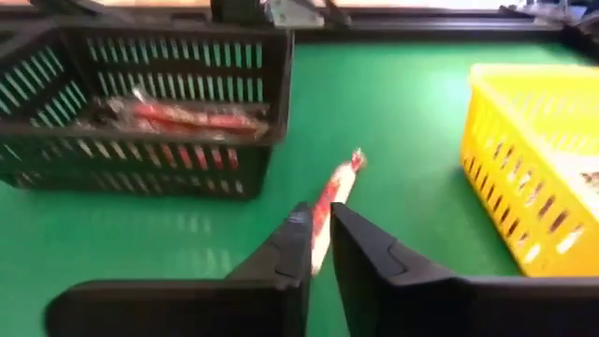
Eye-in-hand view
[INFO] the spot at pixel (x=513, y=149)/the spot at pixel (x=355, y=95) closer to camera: spot at pixel (x=513, y=149)
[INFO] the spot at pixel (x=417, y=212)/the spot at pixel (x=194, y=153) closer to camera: spot at pixel (x=194, y=153)
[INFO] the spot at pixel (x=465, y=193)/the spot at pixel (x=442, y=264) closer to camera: spot at pixel (x=442, y=264)
